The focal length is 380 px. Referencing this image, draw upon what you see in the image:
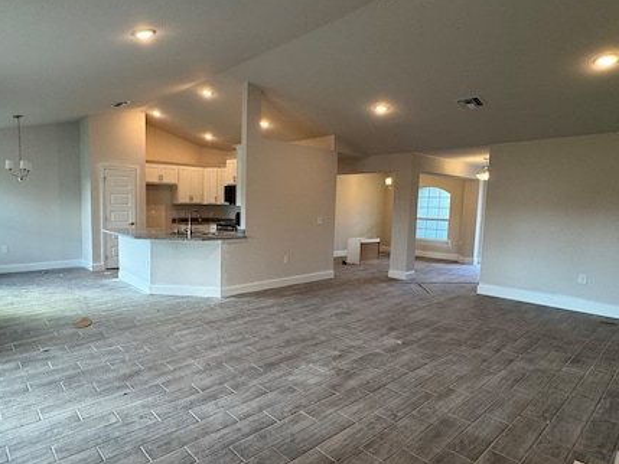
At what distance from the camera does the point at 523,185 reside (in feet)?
21.1

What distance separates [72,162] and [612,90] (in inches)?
328

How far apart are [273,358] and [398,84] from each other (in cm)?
368

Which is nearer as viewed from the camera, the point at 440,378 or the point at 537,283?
the point at 440,378

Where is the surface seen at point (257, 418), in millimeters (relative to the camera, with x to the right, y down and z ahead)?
(-365, 1255, 2502)

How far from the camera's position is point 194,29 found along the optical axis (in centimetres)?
317

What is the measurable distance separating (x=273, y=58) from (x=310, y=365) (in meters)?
3.72

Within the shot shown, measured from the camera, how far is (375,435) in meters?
2.46

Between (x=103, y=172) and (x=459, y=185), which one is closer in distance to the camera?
(x=103, y=172)

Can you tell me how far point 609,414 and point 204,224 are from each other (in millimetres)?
7952

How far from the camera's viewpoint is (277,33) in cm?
375

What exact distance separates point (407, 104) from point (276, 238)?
2.79 m

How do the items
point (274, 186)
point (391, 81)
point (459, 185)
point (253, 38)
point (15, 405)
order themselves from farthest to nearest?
point (459, 185)
point (274, 186)
point (391, 81)
point (253, 38)
point (15, 405)

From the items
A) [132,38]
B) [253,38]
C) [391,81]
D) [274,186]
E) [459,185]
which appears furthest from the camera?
[459,185]

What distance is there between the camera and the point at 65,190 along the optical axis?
6993mm

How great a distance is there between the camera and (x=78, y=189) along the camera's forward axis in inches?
281

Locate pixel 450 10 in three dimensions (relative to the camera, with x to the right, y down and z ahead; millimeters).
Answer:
(1191, -1940, 3606)

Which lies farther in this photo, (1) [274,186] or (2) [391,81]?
(1) [274,186]

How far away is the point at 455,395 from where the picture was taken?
3092 mm

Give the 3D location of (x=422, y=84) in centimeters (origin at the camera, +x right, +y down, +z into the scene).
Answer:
(132, -181, 496)

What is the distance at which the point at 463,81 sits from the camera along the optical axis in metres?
4.80

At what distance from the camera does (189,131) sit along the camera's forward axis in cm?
857

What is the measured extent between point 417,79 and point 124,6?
11.5 ft
